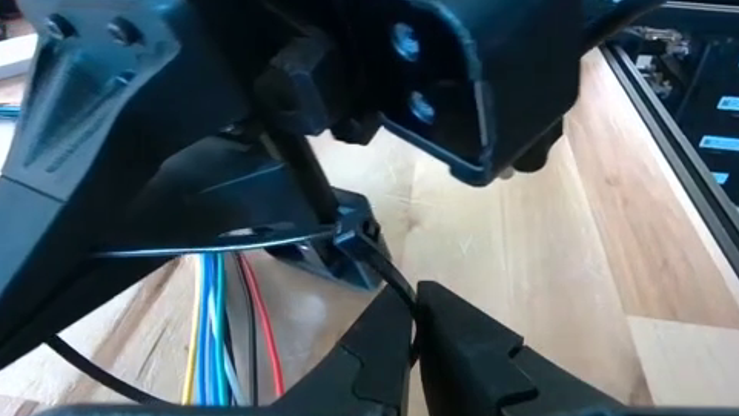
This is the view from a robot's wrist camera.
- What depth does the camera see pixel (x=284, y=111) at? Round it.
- It's 12 centimetres away.
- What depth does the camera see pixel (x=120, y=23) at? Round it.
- It's 10 centimetres away.
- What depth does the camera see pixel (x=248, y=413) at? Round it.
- It's 3 centimetres away.
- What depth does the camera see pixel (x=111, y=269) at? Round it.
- It's 12 centimetres away.
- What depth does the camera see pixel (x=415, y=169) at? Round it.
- It's 27 centimetres away.
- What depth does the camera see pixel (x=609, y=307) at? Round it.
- It's 19 centimetres away.
